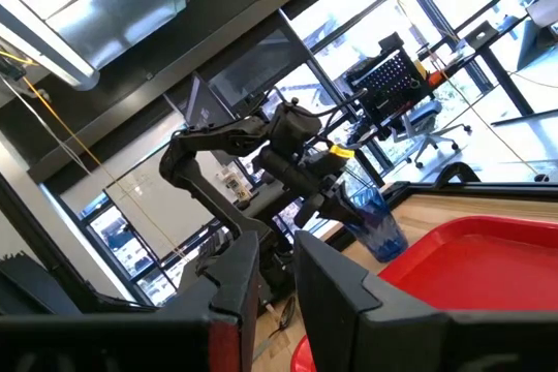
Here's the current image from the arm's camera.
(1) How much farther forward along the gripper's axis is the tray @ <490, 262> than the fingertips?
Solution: 26.5 cm
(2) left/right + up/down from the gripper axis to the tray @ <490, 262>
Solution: Right 29.7 cm, then down 18.3 cm
